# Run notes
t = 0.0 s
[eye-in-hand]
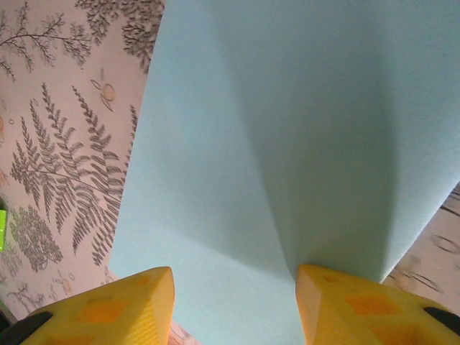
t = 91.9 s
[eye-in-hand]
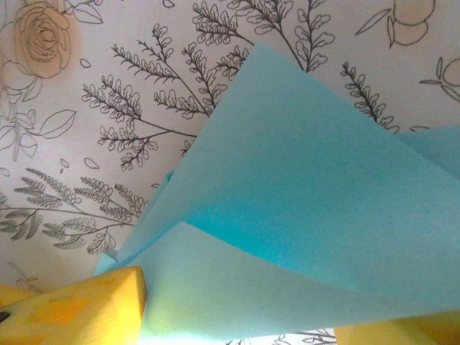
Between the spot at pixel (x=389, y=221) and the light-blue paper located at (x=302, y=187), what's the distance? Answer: 2.4 cm
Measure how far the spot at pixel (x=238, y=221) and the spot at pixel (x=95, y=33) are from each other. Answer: 8.1 cm
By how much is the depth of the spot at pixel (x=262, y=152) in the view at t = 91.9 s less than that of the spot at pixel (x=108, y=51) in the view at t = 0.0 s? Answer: 3.7 cm
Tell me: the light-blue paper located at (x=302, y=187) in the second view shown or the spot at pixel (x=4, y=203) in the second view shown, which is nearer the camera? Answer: the light-blue paper located at (x=302, y=187) in the second view shown
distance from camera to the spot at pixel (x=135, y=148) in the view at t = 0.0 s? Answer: 12.0 cm
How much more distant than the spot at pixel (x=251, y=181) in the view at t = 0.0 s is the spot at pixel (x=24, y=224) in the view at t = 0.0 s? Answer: 11.3 cm
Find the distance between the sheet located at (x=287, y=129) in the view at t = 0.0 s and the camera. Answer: 8.4 cm
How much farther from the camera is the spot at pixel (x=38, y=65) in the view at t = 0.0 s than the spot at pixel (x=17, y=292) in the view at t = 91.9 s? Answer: 2.7 cm
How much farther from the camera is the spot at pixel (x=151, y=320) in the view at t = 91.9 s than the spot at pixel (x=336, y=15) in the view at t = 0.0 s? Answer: 2.1 cm
